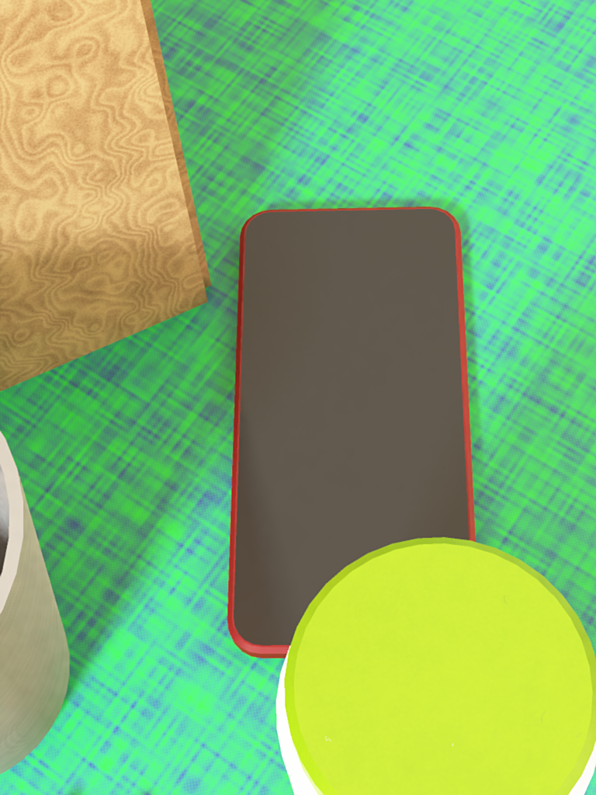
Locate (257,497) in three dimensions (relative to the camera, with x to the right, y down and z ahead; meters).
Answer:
(-0.012, 0.029, 0.400)

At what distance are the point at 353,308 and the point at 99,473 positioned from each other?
0.09m

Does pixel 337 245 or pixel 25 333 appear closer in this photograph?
pixel 25 333

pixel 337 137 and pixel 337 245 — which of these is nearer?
pixel 337 245

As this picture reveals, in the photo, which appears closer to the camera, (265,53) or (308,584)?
(308,584)

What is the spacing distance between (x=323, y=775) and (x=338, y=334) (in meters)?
0.19

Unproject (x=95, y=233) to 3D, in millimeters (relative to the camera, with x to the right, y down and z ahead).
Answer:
(-57, -46, 380)

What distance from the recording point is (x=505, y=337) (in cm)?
42.8

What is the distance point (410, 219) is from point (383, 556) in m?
0.19

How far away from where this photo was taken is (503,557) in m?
0.27

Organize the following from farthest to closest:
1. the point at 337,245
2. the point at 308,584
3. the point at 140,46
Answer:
the point at 337,245 → the point at 308,584 → the point at 140,46

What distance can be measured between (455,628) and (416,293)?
182mm

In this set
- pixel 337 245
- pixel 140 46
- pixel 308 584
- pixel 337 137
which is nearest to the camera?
pixel 140 46

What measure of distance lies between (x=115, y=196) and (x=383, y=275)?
0.10 meters

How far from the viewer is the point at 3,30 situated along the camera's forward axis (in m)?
0.30

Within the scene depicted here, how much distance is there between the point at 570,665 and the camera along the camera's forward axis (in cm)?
25.7

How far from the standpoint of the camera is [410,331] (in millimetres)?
421

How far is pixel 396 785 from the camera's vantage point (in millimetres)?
249

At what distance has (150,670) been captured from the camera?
0.39 m

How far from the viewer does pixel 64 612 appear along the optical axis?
0.40 meters

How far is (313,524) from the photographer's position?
0.40 meters

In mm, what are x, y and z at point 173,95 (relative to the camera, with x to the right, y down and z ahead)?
(-43, -105, 475)
